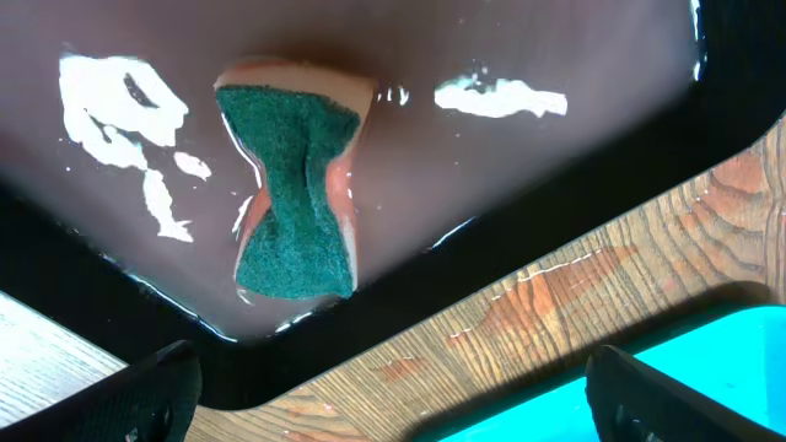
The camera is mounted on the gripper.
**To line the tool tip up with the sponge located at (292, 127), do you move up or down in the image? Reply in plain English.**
In the gripper's camera frame, the direction toward the sponge is up.

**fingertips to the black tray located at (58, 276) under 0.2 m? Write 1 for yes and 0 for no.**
1

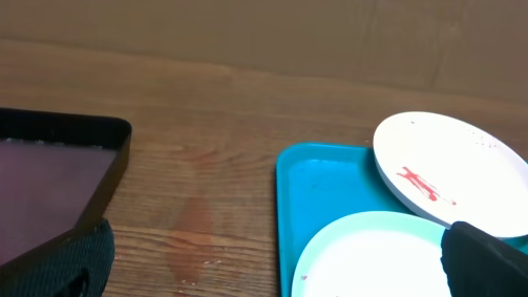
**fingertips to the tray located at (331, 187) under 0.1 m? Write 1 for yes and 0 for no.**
0

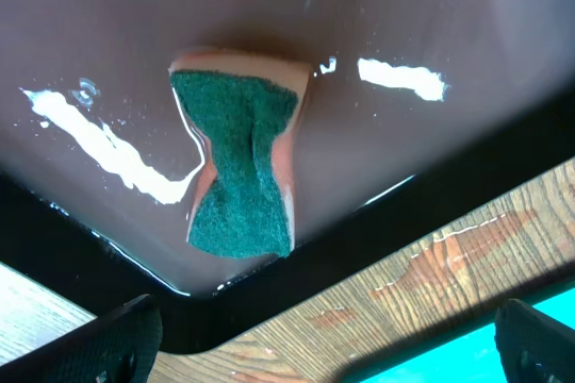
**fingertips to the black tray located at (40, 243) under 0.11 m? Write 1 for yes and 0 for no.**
0

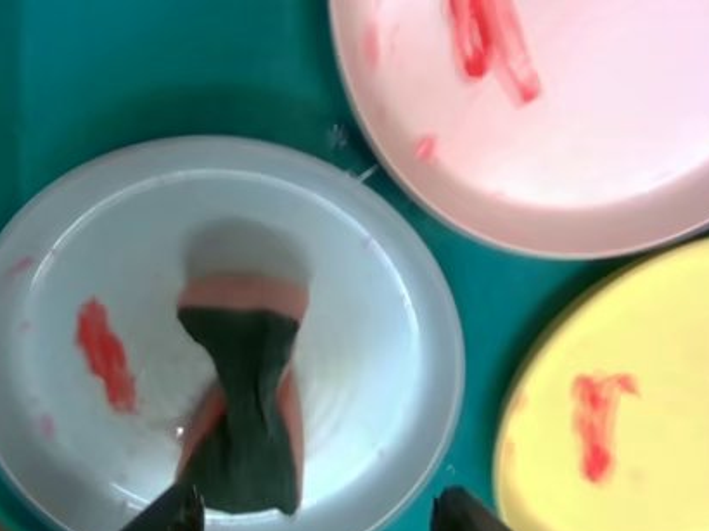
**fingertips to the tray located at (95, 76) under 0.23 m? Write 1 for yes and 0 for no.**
1

